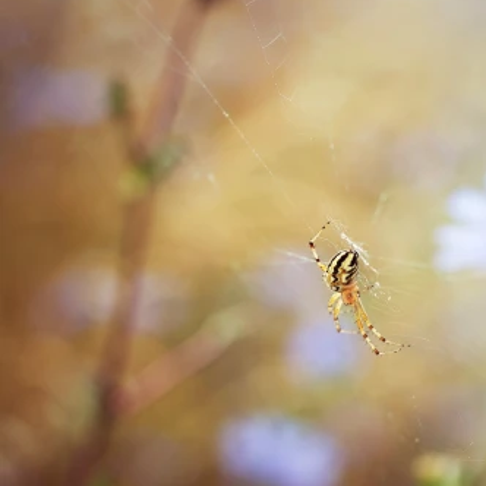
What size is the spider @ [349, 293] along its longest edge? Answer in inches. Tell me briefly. Probably 0.9 inches.
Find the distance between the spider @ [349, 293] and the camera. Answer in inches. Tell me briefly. Looks like 9.6 inches.
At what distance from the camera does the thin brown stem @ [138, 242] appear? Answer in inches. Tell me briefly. It's 12.4 inches away.
